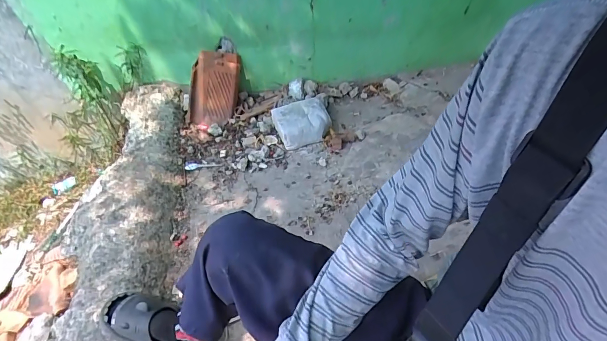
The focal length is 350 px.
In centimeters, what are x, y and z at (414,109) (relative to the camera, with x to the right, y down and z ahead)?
(51.5, -28.4, 165.1)

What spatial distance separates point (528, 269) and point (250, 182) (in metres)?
1.173

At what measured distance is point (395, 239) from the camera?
0.437 meters

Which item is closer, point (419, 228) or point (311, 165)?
point (419, 228)

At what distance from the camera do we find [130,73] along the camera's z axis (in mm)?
1757

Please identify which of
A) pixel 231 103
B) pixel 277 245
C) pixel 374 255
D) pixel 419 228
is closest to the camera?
pixel 419 228

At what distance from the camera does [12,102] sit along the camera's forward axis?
1.863 meters

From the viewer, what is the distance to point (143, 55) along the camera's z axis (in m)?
1.777

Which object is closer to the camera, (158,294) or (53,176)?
(158,294)

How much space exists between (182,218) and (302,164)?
0.502 meters

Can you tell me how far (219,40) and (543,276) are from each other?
1.743 m

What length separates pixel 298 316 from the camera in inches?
18.21

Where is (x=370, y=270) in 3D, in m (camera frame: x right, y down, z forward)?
(0.086, 0.129, 0.456)

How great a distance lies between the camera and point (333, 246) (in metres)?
1.150

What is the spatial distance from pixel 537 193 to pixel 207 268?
445mm

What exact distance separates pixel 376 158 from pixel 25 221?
1.837 m

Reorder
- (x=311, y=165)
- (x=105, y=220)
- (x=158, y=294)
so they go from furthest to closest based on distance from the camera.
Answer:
(x=311, y=165) → (x=105, y=220) → (x=158, y=294)

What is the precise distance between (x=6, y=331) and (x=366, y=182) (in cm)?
154.1

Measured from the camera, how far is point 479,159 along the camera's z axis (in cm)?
29.5

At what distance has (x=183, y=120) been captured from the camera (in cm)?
168.8

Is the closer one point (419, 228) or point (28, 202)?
point (419, 228)

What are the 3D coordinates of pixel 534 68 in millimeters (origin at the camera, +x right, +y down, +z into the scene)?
(157, -69, 240)

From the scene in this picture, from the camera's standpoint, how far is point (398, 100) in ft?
5.654
